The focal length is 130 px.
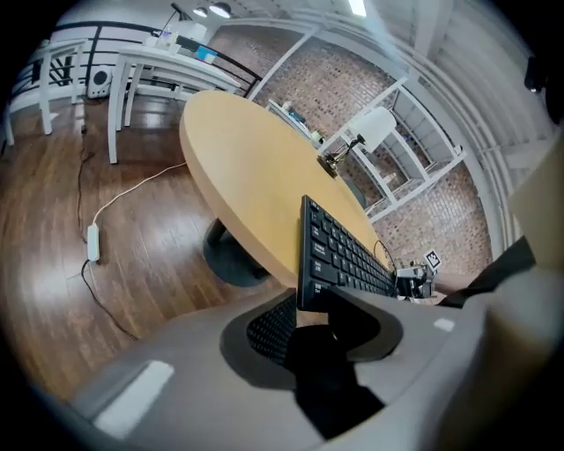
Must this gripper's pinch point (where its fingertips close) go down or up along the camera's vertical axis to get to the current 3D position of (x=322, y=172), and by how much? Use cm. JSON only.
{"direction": "up", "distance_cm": 27.8}

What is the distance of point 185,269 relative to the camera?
682 millimetres

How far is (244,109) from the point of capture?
0.352 meters

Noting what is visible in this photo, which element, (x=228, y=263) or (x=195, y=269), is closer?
(x=195, y=269)

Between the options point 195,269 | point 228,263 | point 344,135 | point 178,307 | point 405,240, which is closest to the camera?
point 178,307

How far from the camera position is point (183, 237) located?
0.765 meters

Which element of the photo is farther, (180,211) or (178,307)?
(180,211)

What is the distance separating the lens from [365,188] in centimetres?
190.4

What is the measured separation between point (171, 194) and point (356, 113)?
102.81 inches

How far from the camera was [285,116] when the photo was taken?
136.8 cm

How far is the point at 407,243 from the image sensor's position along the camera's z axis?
67.75 inches

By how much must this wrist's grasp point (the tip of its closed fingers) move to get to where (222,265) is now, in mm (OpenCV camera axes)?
(-453, 237, 751)

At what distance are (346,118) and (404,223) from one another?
6.242ft

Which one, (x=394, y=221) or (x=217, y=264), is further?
(x=394, y=221)

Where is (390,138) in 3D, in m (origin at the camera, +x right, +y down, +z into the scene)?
(1.264, -1.035, 1.195)

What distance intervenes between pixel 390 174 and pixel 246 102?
173.1cm

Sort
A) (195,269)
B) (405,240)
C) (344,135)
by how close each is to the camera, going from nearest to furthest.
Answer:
1. (195,269)
2. (344,135)
3. (405,240)

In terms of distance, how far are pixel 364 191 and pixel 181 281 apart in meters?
2.430

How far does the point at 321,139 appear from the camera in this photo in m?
1.703

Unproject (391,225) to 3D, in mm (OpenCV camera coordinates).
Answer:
(1683, 14, 1801)

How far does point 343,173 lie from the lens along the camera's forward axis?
2011 millimetres

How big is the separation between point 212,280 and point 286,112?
1991 millimetres

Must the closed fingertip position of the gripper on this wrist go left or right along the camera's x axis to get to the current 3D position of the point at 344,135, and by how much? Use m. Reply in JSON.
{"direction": "right", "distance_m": 0.638}

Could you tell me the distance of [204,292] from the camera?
69.0 cm

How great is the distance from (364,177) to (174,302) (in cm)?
255.9

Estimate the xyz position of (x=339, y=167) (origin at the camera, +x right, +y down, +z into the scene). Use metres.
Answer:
(0.883, -0.931, 2.013)

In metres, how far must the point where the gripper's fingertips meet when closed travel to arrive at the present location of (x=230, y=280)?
0.896
